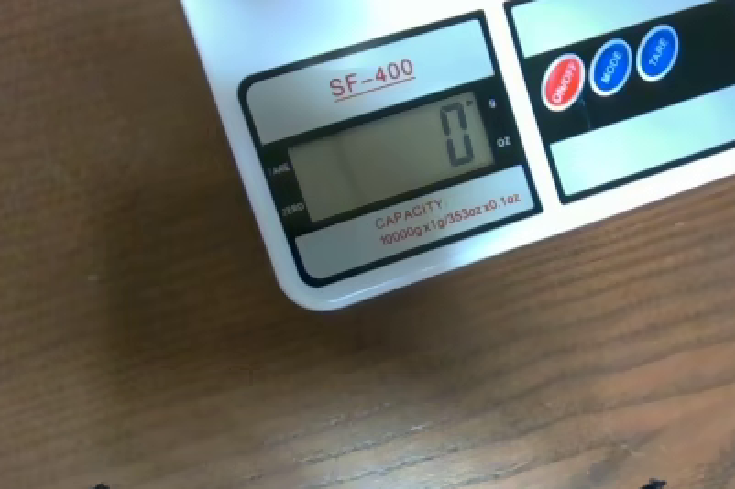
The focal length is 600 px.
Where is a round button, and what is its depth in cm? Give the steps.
Location: (613, 70)
Edge pixels: (600, 94), (621, 40)
Apparent size = √((621 - 600)² + (94 - 40)²) = 58 px
Real size ≈ 1.6 cm
Depth = focal length · real size / apparent size = 600 · 1.6 / 58 = 16.6 cm
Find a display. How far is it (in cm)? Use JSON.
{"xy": [391, 167], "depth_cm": 15.5}
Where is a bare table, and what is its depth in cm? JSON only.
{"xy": [400, 433], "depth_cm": 17.0}
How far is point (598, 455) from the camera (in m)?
0.176
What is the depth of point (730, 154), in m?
0.168
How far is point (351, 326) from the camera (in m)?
0.170
